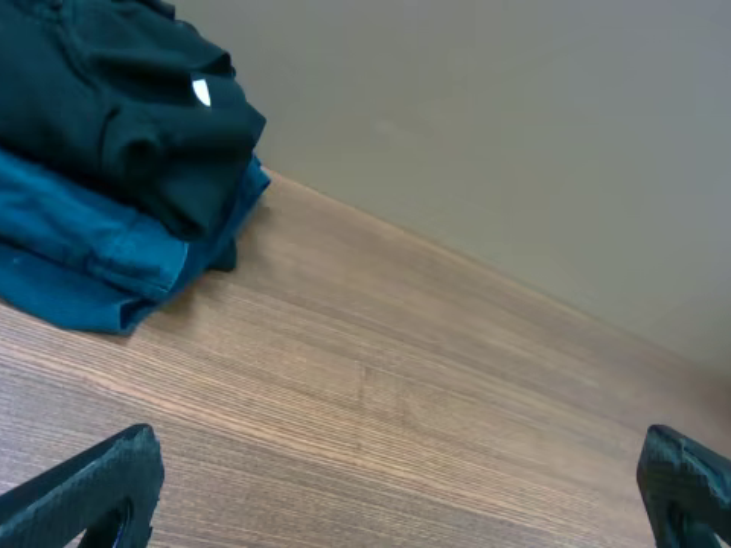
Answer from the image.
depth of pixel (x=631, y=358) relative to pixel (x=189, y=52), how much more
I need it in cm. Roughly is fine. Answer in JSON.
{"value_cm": 22}
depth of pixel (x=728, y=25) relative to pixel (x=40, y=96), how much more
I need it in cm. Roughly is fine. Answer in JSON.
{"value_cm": 19}
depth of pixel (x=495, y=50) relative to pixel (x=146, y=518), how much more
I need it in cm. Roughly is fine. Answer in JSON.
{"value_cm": 42}
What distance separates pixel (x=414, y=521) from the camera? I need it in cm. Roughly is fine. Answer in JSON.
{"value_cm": 29}
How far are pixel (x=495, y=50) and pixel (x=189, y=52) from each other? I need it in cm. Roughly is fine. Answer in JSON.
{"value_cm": 30}
